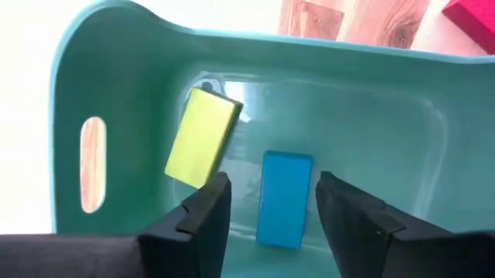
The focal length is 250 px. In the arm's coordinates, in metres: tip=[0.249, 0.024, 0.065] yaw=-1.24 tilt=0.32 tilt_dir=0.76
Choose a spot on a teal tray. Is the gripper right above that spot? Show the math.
Teal tray: pixel (382, 109)
Spot straight below the gripper: (276, 168)
Offset right in the picture ≈ 0.065 m
Offset up in the picture ≈ 0.036 m
Picture right, in the arm's axes = (cos(yaw), sin(yaw)) = (cos(-1.24), sin(-1.24)) = (0.325, -0.946)
Picture up, in the arm's axes = (-sin(yaw), cos(yaw)) = (0.946, 0.325)
Move = offset right · picture right + offset up · picture up = 0.065 · (0.325, -0.946) + 0.036 · (0.946, 0.325) = (0.055, -0.050) m
Goal = tip + move = (0.249, 0.024) + (0.055, -0.050) = (0.304, -0.026) m
Length of the move = √(0.055² + (-0.050)²) = 0.074 m
Lined up (within 0.02 m)? 0.074 ≥ 0.02, so no
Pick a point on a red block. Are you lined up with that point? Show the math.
Red block: pixel (472, 12)
Spot straight below the gripper: (276, 168)
Offset right in the picture ≈ 0.103 m
Offset up in the picture ≈ 0.085 m
Picture right, in the arm's axes = (cos(yaw), sin(yaw)) = (cos(-1.24), sin(-1.24)) = (0.325, -0.946)
Picture up, in the arm's axes = (-sin(yaw), cos(yaw)) = (0.946, 0.325)
Move = offset right · picture right + offset up · picture up = 0.103 · (0.325, -0.946) + 0.085 · (0.946, 0.325) = (0.114, -0.070) m
Goal = tip + move = (0.249, 0.024) + (0.114, -0.070) = (0.363, -0.046) m
Length of the move = √(0.114² + (-0.070)²) = 0.134 m
Lined up (within 0.02 m)? 0.134 ≥ 0.02, so no
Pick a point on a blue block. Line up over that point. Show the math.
Blue block: pixel (286, 177)
Spot straight below the gripper: (276, 168)
Offset right in the picture ≈ 0.006 m
Offset up in the picture ≈ -0.005 m
Picture right, in the arm's axes = (cos(yaw), sin(yaw)) = (cos(-1.24), sin(-1.24)) = (0.325, -0.946)
Picture up, in the arm's axes = (-sin(yaw), cos(yaw)) = (0.946, 0.325)
Move = offset right · picture right + offset up · picture up = 0.006 · (0.325, -0.946) + (-0.005) · (0.946, 0.325) = (-0.003, -0.007) m
Goal = tip + move = (0.249, 0.024) + (-0.003, -0.007) = (0.246, 0.017) m
Length of the move = √((-0.003)² + (-0.007)²) = 0.008 m
Lined up already (within 0.02 m)? 0.008 < 0.02, so yes
